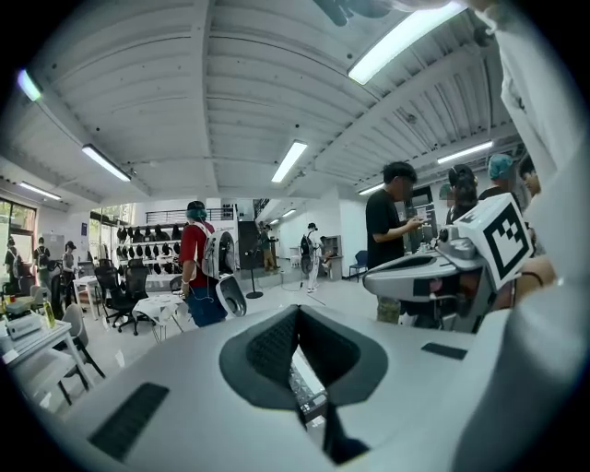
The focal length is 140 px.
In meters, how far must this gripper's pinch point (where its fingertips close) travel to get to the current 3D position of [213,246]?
1.19

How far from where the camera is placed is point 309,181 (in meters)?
3.60

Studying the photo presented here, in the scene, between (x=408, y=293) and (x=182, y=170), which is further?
(x=182, y=170)

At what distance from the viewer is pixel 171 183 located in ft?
8.53

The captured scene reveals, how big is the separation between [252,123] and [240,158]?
0.88m

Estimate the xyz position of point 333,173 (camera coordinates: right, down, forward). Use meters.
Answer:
(0.934, -1.583, 3.210)

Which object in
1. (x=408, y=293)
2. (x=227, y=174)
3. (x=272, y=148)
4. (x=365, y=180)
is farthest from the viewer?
(x=365, y=180)

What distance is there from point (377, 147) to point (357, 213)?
219.5 centimetres

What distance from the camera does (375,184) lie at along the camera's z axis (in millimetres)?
3120

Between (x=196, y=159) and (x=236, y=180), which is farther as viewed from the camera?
(x=236, y=180)

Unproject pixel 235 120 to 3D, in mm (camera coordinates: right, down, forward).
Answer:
(-799, -1556, 1430)

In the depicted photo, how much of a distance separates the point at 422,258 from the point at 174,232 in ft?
11.93

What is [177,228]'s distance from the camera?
2.49 meters

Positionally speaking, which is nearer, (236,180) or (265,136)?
(265,136)

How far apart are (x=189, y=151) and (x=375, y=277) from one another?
290.9 centimetres

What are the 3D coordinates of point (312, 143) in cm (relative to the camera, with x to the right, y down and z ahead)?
(27.7, -159.9, 208.5)

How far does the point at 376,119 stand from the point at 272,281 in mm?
4135

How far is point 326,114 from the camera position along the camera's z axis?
1.48 meters

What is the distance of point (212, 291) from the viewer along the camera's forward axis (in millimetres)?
1096

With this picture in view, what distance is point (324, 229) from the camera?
14.224 ft

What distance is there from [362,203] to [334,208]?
112.6 centimetres

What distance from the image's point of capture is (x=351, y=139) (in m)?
1.79

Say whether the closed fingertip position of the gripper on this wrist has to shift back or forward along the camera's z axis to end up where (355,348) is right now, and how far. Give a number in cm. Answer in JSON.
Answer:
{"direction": "back", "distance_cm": 5.4}

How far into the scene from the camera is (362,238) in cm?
406.2

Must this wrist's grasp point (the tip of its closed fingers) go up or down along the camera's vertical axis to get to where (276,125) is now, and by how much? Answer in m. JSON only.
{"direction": "up", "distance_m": 1.633}

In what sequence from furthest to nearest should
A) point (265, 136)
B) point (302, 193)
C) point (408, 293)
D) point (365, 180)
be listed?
point (302, 193) → point (365, 180) → point (265, 136) → point (408, 293)

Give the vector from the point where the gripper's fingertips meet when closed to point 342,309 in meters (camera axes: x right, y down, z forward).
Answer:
(0.794, 1.188, 2.046)
